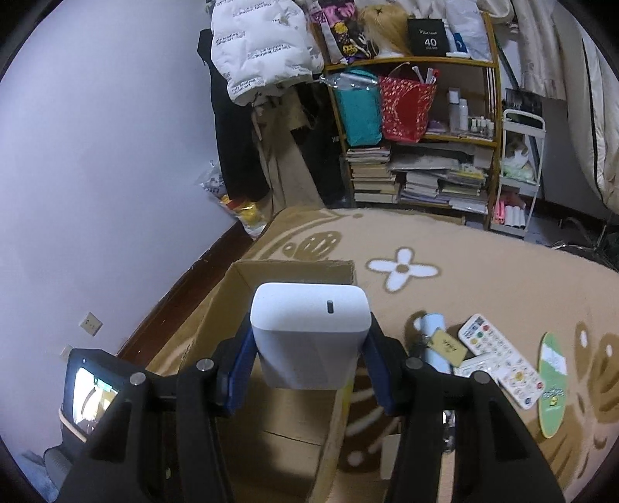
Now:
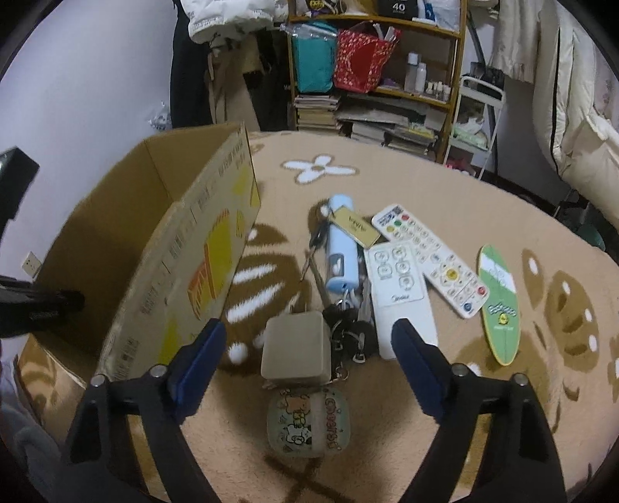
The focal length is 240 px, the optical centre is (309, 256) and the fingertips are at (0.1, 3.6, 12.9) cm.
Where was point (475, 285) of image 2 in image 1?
[535, 382]
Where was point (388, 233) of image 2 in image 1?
[472, 346]
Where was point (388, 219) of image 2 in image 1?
[472, 331]
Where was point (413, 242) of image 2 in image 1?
[492, 351]
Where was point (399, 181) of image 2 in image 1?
[476, 275]
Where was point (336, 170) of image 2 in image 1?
[420, 270]
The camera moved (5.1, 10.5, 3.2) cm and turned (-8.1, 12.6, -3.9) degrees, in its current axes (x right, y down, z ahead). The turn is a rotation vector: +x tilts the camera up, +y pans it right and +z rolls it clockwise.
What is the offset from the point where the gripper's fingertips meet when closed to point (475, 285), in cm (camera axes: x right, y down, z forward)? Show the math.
Match in image 1: (535, 382)
Lens distortion: too large to triangulate
Depth ≈ 18.3 cm
Right of the camera ≈ 15.5 cm
Down from the camera ≈ 2.7 cm
From the fingertips = (right, down, depth) − fingertips = (15.5, 2.7, 18.3) − (0.1, 3.6, 12.9) = (15.4, -0.9, 5.4) cm
Is that point where the fingertips would close? no
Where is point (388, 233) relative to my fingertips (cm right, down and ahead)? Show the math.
Match in image 1: (472, 346)
Lens distortion: too large to triangulate
Depth ≈ 23.4 cm
Right of the camera ≈ 8.0 cm
Down from the camera ≈ -2.3 cm
From the fingertips = (right, down, depth) − fingertips = (8.0, -2.3, 23.4) − (0.1, 3.6, 12.9) = (7.9, -5.9, 10.5) cm
Is that point where the fingertips would close? no
